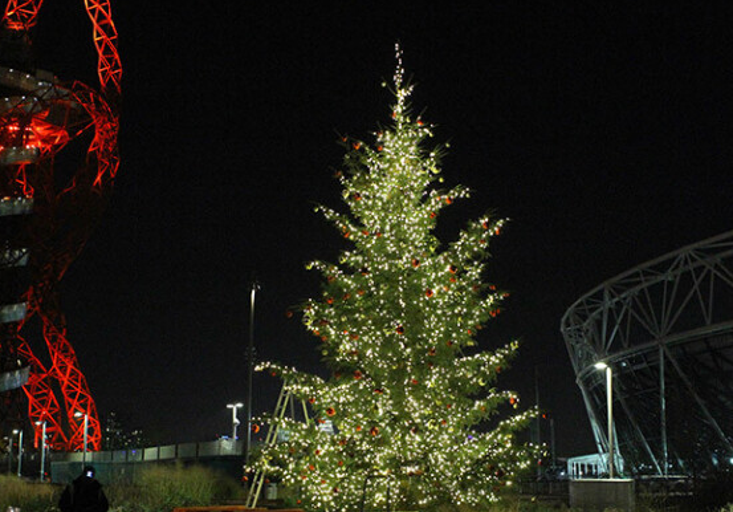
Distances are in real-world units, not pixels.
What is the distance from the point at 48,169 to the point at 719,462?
39358 mm

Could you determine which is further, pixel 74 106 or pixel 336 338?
pixel 74 106

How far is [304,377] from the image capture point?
18664 mm

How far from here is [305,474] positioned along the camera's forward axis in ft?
59.4

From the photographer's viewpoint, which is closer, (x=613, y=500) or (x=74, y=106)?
(x=613, y=500)

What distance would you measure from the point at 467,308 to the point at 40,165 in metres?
42.3

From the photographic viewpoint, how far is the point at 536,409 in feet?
62.2

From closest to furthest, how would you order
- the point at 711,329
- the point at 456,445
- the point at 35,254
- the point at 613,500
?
the point at 456,445 < the point at 613,500 < the point at 711,329 < the point at 35,254

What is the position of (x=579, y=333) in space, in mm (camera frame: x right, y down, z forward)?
(14123, 5134, 71126)

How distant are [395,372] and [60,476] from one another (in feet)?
135

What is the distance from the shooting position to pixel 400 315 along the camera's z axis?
18296 mm

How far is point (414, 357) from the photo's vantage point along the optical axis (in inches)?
714

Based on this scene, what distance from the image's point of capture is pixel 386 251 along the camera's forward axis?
18653 mm

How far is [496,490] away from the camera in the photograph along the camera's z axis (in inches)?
769

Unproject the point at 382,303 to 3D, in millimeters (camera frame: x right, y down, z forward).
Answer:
(271, 804, 18290)

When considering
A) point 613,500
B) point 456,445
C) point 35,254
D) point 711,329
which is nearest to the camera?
point 456,445

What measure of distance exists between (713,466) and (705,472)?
287 millimetres

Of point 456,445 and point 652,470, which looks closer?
point 456,445

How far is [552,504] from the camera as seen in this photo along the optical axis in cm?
3305

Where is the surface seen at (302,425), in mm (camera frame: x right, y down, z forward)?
(-1085, 2881, 18210)

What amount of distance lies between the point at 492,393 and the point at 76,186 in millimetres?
41296

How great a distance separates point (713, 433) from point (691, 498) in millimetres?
21222

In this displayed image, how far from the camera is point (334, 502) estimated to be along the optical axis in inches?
701
